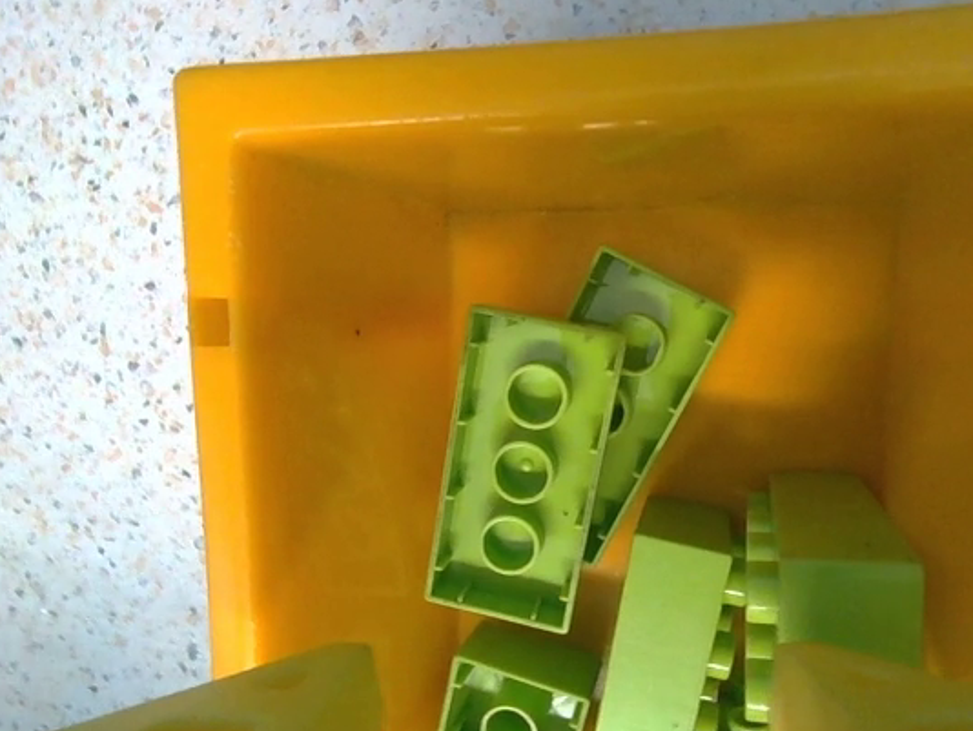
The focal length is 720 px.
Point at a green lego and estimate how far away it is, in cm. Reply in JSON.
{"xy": [536, 378], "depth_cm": 13.8}
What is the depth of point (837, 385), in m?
0.15
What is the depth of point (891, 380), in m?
0.15
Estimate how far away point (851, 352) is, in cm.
15.2
